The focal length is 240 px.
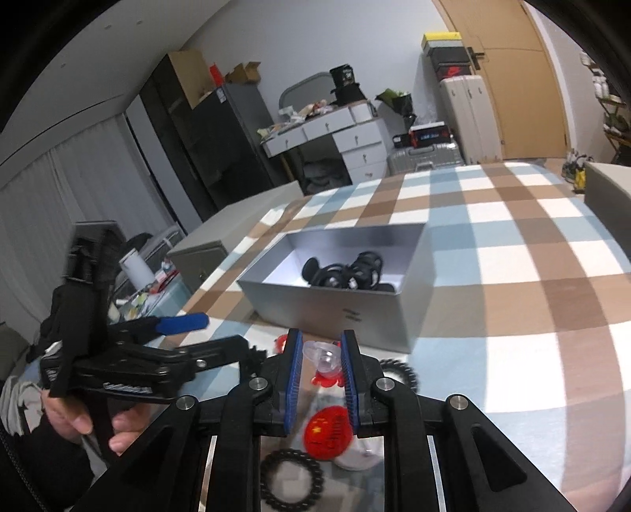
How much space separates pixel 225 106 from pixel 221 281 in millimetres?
1966

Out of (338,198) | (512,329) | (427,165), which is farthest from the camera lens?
(427,165)

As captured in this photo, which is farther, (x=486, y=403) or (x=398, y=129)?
(x=398, y=129)

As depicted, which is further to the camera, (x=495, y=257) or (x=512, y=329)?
(x=495, y=257)

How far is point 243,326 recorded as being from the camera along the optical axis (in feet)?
0.955

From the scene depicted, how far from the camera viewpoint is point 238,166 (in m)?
2.000

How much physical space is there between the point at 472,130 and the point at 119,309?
220.9cm

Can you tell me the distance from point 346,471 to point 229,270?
0.423 metres

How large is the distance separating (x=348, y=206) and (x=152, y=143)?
313.5cm

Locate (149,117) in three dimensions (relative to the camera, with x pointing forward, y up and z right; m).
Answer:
(1.937, 1.915, -2.121)

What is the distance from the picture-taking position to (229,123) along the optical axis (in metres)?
1.712

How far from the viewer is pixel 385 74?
4.721 ft

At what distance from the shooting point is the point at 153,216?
2719 millimetres

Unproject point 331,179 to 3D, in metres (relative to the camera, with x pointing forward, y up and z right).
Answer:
(1.966, 0.804, 0.077)

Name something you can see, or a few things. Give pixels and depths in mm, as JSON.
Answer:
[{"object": "red ornament", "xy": [328, 381], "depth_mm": 127}, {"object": "red badge", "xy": [330, 433], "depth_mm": 137}]

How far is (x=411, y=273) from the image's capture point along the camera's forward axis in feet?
0.528

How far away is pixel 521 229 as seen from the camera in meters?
0.224

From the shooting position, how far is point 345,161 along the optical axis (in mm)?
1686
